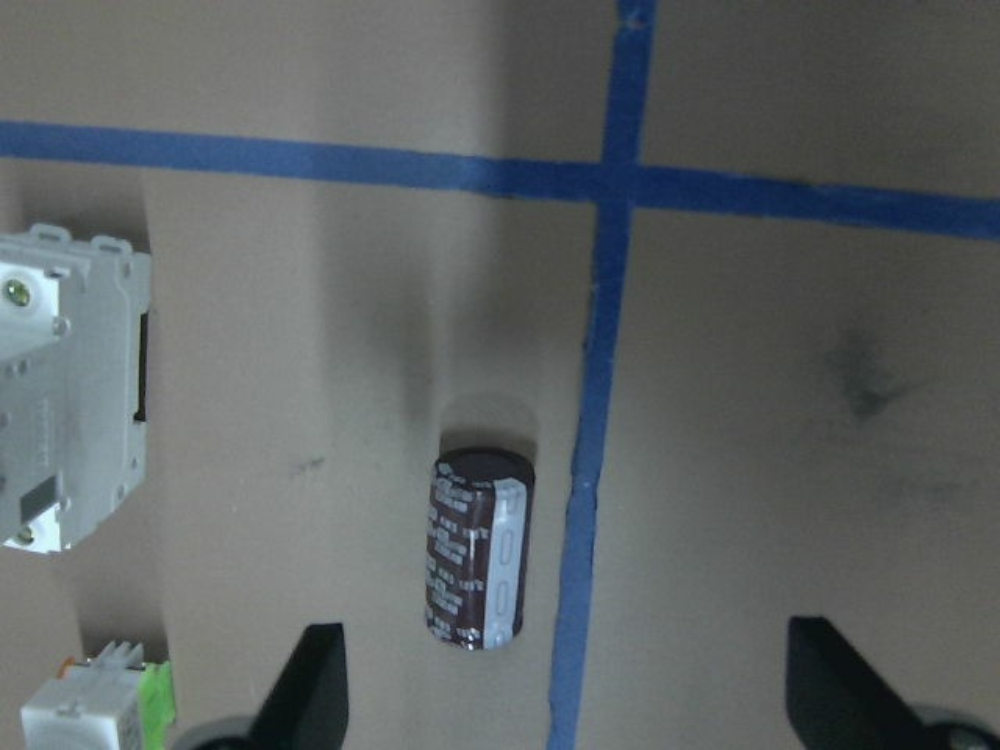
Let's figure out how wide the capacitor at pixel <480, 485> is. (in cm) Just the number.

2.8

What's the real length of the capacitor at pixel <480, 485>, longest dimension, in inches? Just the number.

2.3

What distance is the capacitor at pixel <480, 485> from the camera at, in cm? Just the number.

19.6

